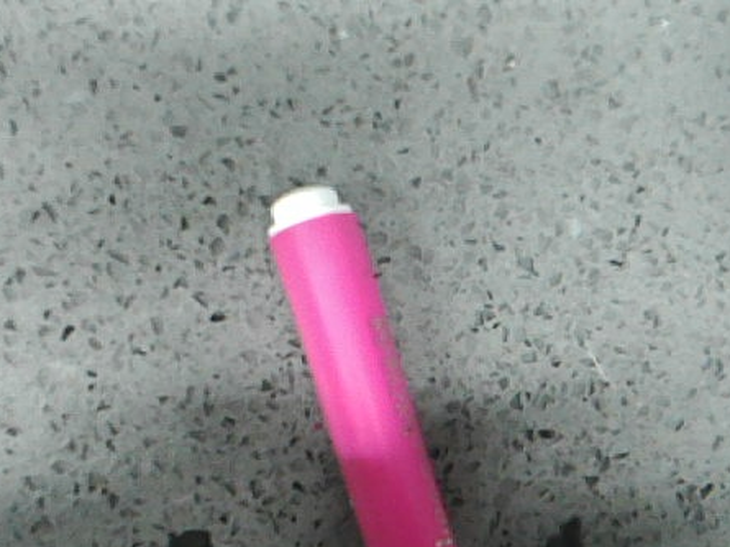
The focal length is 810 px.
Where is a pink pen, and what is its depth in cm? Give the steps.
Position in the image: (392, 493)
Edge pixels: (352, 506), (435, 481)
Apparent size = √((435 − 352)² + (506 − 481)²) = 87 px
Real size ≈ 1.5 cm
Depth = focal length × real size / apparent size = 810 × 1.5 / 87 = 14.0 cm
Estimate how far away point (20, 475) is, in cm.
14.0
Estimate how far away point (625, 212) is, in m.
0.16
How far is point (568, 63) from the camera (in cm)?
15.5
